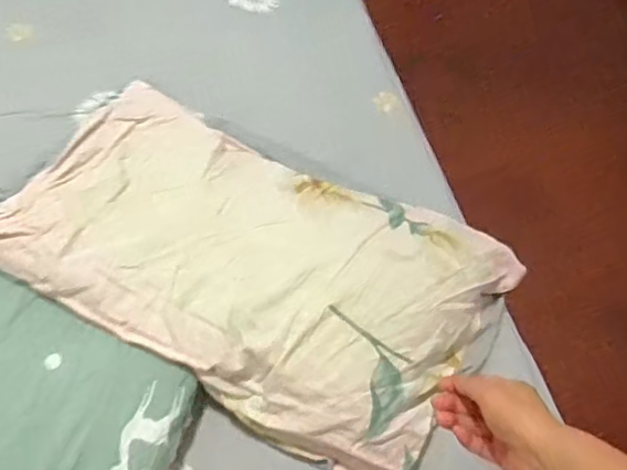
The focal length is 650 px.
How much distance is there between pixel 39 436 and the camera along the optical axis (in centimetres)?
68.7

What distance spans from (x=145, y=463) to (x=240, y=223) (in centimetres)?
30.9

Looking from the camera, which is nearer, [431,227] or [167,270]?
[167,270]

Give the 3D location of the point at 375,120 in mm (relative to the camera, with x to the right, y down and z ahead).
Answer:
(98, -181, 1025)

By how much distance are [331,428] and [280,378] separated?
0.251 feet

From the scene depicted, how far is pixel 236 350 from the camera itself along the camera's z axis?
2.413 feet

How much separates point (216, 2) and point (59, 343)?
2.297 feet

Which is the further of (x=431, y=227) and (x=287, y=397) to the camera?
(x=431, y=227)

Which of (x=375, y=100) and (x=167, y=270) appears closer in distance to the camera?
(x=167, y=270)

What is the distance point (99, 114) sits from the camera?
931mm

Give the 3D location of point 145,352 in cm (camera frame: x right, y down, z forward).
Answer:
(-19.0, 13.2, 72.9)

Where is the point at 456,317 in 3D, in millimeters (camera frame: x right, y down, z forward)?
(170, 98, 789)

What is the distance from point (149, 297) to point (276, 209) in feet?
0.695

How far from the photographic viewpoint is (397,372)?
742mm

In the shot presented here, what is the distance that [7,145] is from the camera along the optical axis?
108.7 centimetres

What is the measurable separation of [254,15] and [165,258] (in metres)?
0.563

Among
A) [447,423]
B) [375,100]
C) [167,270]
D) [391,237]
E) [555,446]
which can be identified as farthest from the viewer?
[375,100]

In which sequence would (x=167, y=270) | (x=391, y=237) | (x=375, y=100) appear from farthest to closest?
(x=375, y=100)
(x=391, y=237)
(x=167, y=270)

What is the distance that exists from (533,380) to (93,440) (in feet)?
1.757

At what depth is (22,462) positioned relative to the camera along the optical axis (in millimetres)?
675

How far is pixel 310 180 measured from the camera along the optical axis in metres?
0.893

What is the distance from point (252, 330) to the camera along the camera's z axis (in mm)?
740

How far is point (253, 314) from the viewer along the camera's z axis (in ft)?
2.482
